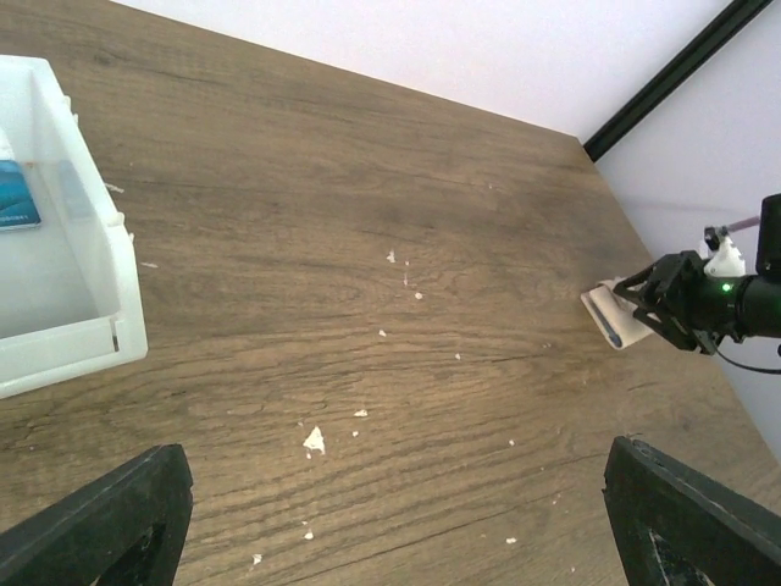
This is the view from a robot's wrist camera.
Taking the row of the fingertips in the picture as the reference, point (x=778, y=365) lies above it.
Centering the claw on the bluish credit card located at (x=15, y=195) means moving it 24.2 centimetres to the left and 0.4 centimetres up.
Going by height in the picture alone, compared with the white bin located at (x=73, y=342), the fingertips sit lower.
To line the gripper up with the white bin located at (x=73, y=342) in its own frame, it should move 16.5 centimetres to the left and 5.1 centimetres down.
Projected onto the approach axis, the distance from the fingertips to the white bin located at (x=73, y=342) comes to 13.8 centimetres.
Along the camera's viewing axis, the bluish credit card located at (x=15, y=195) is 30.0 centimetres out.
